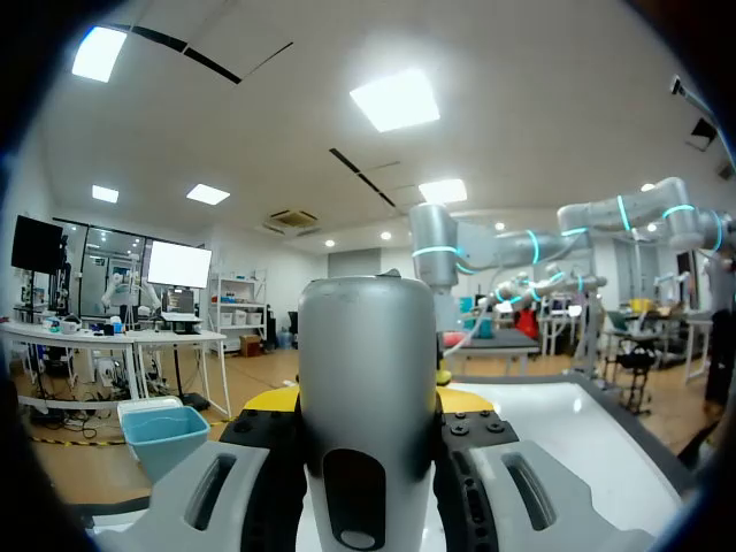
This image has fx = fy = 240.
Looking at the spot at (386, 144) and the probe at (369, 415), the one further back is the spot at (386, 144).
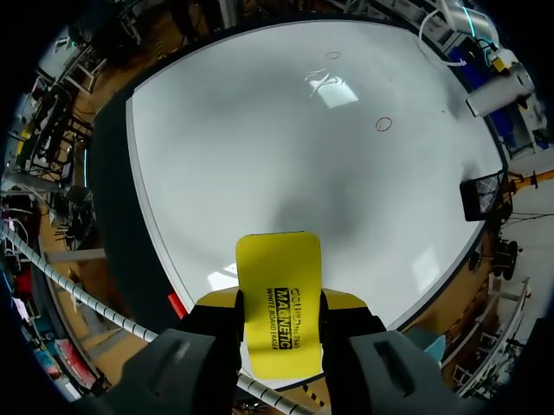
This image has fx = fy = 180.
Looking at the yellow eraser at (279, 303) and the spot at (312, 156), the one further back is the spot at (312, 156).
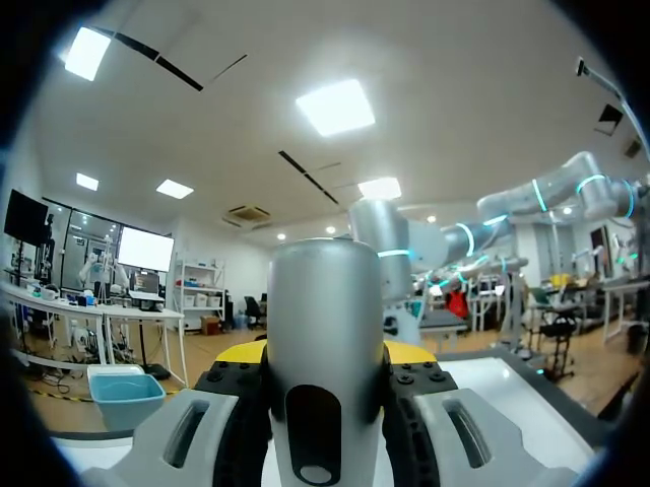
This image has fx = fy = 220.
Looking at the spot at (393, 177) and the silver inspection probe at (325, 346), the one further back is the spot at (393, 177).
